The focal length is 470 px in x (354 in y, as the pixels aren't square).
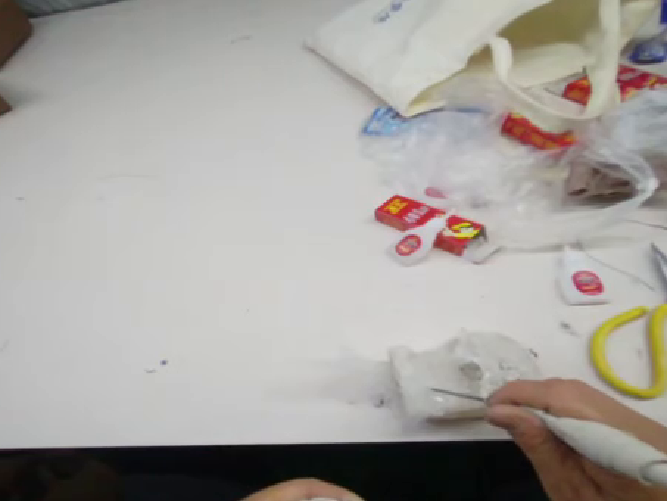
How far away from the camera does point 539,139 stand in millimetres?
515

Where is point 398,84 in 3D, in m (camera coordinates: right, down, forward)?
(0.078, -0.276, 0.591)

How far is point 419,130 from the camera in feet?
1.779

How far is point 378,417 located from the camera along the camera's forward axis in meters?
0.368

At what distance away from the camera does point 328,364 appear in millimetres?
398

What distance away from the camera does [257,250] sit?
1.648 ft

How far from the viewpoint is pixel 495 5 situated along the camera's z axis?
22.38 inches

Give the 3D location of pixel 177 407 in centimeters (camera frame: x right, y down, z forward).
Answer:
(-13.5, 17.9, 39.2)

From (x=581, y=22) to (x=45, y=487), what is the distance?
1.236 metres

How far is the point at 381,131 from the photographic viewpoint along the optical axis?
1.901ft

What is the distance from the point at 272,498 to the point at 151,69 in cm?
85.3

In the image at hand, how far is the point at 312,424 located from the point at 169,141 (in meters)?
0.513

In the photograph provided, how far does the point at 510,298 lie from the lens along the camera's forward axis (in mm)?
419

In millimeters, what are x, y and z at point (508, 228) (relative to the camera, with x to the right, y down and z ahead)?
(163, -28, 457)

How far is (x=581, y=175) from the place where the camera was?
44.6cm
